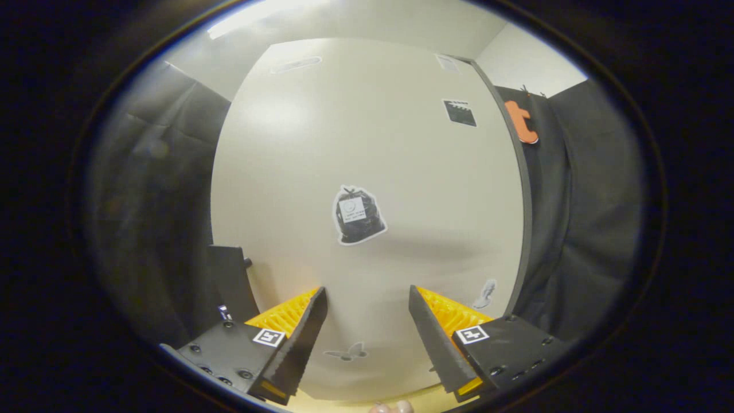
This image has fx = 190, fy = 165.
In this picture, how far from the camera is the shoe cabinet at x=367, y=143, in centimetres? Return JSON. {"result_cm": 14.9}
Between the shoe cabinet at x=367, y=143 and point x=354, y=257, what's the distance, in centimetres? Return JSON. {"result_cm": 10.8}
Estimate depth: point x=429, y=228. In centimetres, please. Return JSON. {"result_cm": 15.4}
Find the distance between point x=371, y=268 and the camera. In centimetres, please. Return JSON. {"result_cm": 14.6}
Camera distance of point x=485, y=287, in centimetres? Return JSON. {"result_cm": 16.2}
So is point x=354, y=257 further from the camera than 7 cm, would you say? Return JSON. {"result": true}
